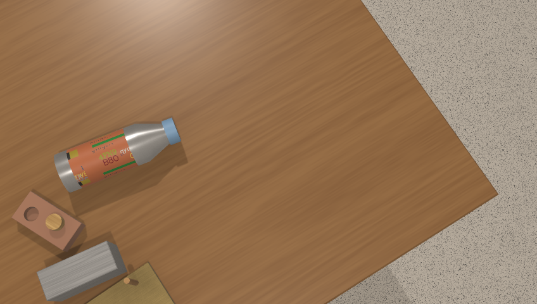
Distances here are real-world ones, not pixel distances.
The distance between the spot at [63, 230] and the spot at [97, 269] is 75 millimeters.
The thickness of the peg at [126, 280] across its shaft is 6 millimeters.
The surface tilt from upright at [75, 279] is 90 deg.
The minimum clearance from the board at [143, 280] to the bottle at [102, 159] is 108 millimeters.
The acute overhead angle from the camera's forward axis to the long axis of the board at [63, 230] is 61 deg.
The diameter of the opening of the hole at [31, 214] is 17 millimeters.
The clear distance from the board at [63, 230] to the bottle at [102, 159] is 22 millimeters.
